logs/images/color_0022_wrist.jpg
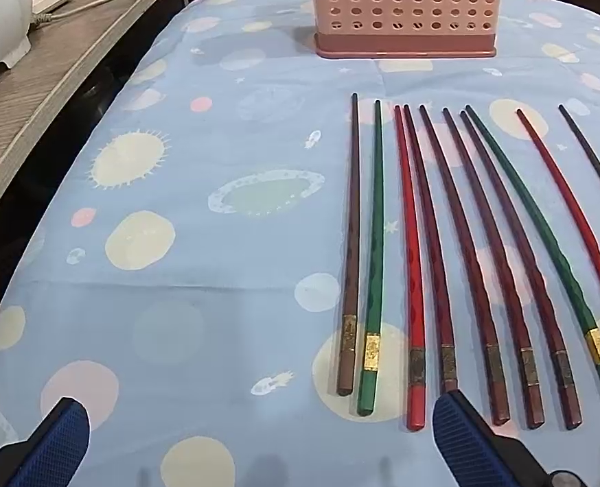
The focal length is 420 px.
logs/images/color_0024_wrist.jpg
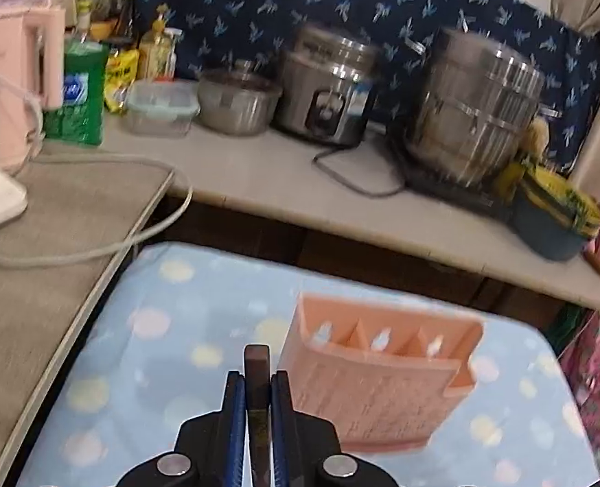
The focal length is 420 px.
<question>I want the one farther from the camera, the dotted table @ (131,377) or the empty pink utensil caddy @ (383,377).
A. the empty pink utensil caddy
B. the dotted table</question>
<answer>B. the dotted table</answer>
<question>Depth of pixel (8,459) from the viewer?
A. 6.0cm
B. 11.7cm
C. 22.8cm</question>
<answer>C. 22.8cm</answer>
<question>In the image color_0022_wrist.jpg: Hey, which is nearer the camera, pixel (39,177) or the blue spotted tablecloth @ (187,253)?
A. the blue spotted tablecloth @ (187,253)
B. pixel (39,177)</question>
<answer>A. the blue spotted tablecloth @ (187,253)</answer>
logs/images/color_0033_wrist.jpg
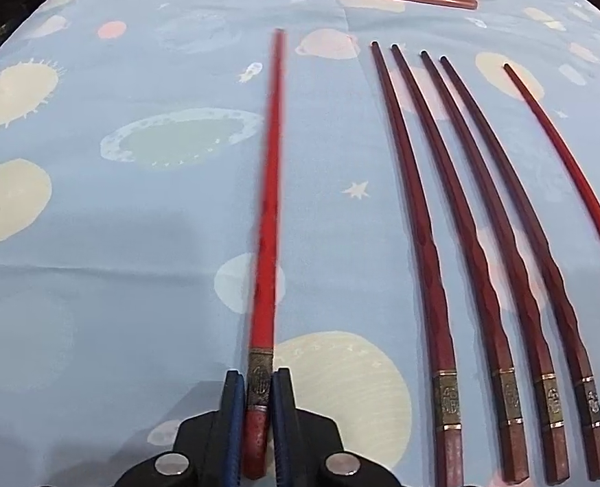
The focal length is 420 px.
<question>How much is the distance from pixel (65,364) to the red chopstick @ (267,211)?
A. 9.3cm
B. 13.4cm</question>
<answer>A. 9.3cm</answer>
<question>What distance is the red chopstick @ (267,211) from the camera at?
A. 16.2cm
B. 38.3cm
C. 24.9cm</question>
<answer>A. 16.2cm</answer>
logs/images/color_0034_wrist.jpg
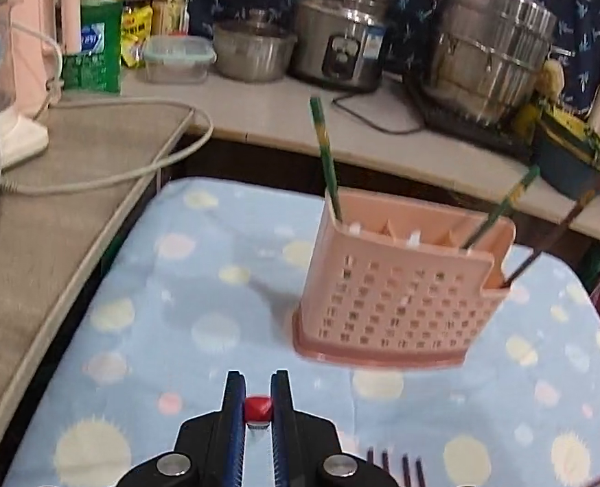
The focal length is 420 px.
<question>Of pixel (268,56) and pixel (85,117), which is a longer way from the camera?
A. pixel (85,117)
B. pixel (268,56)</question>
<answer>B. pixel (268,56)</answer>
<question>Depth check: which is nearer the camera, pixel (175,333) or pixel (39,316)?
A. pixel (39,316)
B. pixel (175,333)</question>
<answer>A. pixel (39,316)</answer>
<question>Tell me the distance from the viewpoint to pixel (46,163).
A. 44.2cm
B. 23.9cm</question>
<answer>A. 44.2cm</answer>
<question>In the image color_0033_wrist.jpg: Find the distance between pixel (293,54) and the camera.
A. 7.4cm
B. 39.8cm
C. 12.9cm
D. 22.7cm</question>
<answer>D. 22.7cm</answer>
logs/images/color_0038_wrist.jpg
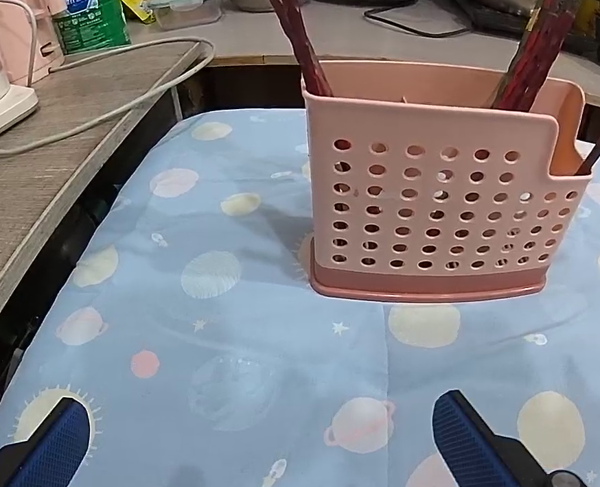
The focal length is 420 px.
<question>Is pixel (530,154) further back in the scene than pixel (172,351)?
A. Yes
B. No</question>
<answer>B. No</answer>
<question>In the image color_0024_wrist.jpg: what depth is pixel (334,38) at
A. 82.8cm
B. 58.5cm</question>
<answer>A. 82.8cm</answer>
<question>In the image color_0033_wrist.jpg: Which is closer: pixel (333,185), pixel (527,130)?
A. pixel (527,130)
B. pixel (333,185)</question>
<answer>B. pixel (333,185)</answer>
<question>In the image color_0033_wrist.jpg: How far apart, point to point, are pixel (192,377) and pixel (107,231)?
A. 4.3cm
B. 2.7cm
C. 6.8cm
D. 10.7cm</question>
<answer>C. 6.8cm</answer>
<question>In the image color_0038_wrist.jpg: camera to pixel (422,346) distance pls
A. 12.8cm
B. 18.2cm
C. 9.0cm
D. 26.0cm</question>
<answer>D. 26.0cm</answer>
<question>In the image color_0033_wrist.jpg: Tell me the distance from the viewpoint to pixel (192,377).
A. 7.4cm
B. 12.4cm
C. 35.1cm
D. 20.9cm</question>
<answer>B. 12.4cm</answer>
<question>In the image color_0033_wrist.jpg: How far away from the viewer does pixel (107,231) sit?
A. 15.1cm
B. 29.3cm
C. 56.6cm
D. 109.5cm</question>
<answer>A. 15.1cm</answer>
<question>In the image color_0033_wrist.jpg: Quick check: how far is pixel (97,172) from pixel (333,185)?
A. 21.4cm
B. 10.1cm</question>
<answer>B. 10.1cm</answer>
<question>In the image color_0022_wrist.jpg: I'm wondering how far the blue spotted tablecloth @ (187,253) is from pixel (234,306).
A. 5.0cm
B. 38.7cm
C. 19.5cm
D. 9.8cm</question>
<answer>A. 5.0cm</answer>
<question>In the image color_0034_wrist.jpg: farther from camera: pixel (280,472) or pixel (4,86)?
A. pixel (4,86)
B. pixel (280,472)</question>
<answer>A. pixel (4,86)</answer>
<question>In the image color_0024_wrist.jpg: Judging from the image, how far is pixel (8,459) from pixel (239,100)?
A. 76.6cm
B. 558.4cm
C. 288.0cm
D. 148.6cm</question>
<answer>A. 76.6cm</answer>
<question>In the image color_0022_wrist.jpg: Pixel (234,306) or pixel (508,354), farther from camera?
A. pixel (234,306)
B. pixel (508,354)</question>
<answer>A. pixel (234,306)</answer>
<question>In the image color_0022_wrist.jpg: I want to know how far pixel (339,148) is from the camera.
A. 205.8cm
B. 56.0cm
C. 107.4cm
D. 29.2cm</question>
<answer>D. 29.2cm</answer>
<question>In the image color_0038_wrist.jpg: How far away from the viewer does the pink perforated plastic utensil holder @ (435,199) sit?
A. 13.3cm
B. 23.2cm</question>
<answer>B. 23.2cm</answer>
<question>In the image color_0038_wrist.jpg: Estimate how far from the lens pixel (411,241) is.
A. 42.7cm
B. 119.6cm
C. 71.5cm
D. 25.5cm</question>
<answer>D. 25.5cm</answer>
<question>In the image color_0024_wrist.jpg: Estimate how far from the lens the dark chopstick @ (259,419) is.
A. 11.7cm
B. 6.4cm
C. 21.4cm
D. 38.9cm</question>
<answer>A. 11.7cm</answer>
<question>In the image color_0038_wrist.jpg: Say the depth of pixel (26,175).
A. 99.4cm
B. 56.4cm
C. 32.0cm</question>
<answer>C. 32.0cm</answer>
